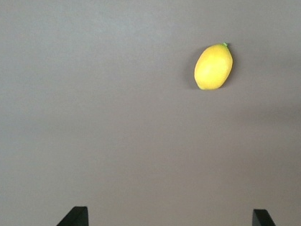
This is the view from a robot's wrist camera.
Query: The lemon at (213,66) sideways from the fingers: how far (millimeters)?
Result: Should be 55 millimeters to the right.
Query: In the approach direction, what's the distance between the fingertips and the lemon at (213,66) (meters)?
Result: About 0.342 meters, forward only.
